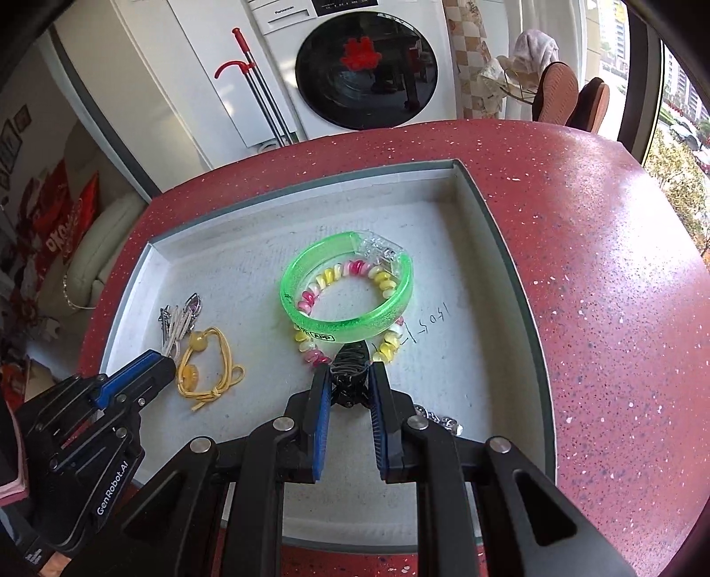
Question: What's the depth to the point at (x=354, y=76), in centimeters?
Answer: 70.1 cm.

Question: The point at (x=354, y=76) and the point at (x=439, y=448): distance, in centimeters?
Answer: 104.2 cm.

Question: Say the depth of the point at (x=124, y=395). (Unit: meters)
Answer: 0.109 m.

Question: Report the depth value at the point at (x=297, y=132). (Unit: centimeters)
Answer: 92.7 cm.

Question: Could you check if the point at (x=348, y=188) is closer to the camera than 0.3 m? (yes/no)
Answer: Yes.

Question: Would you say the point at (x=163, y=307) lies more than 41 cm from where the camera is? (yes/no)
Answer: No.

